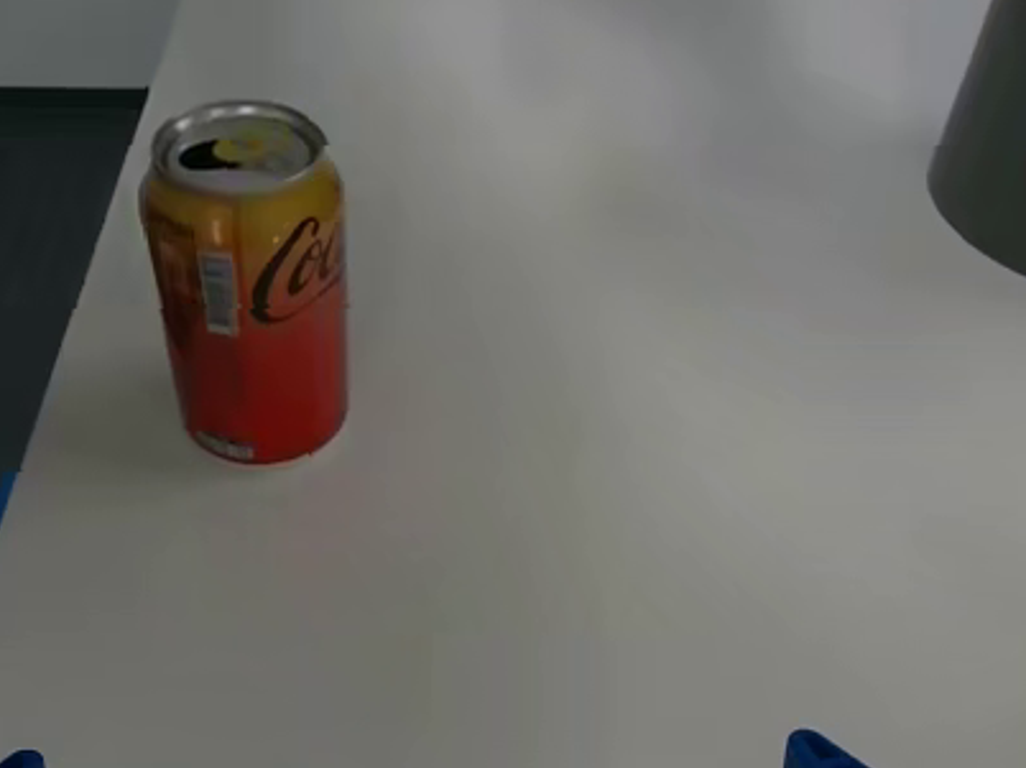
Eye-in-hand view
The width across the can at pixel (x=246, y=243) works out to 6 centimeters.
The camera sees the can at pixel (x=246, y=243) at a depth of 30 centimeters.
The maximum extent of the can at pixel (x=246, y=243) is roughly 13 centimeters.
